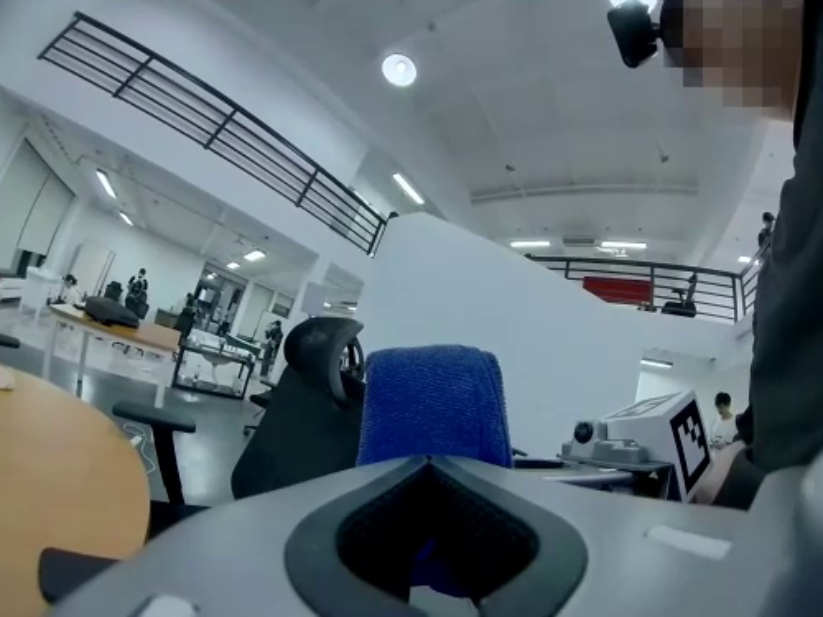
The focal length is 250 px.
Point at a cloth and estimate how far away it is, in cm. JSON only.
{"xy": [435, 405], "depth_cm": 13.2}
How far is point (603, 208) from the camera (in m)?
4.74
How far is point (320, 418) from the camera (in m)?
0.50
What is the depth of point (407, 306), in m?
3.51
